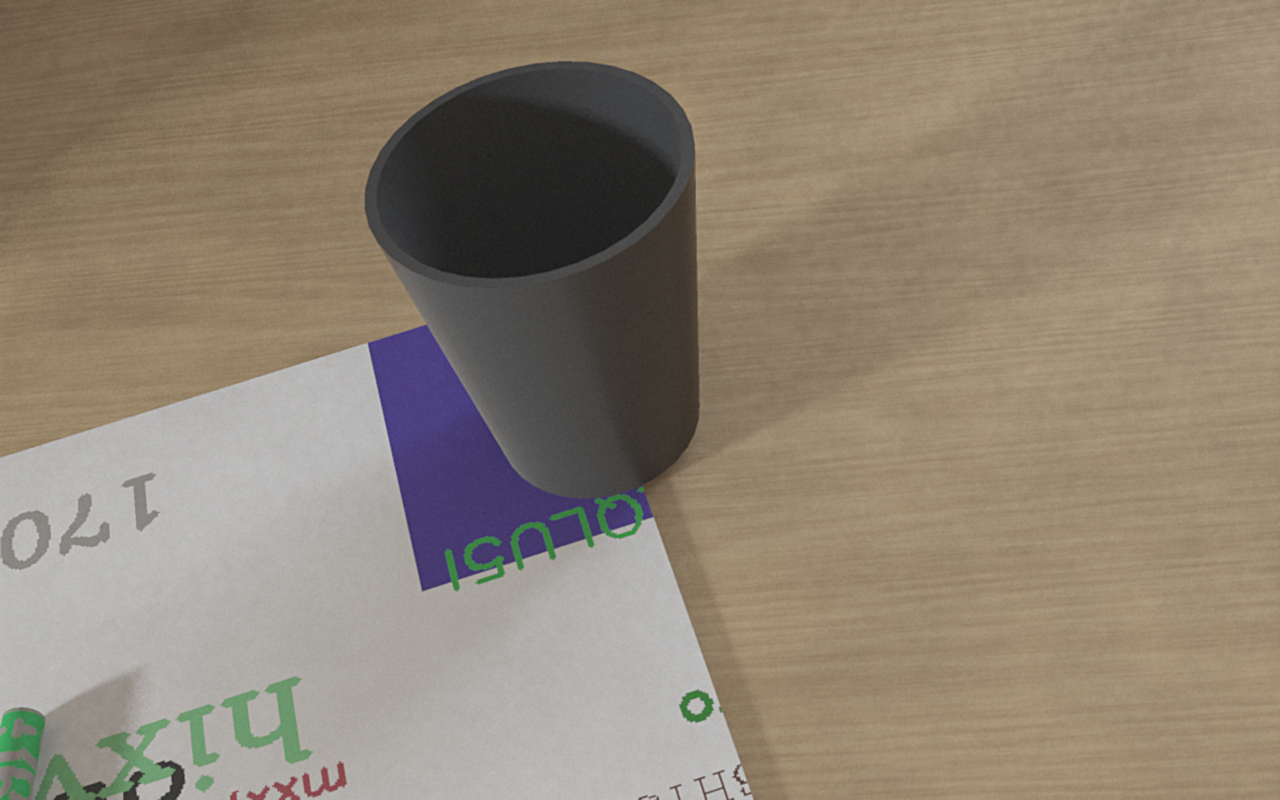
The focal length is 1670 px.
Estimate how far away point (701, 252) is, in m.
0.505
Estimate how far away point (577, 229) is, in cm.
45.1
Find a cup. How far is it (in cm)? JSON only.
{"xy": [543, 203], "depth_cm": 44.6}
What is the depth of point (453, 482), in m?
0.458
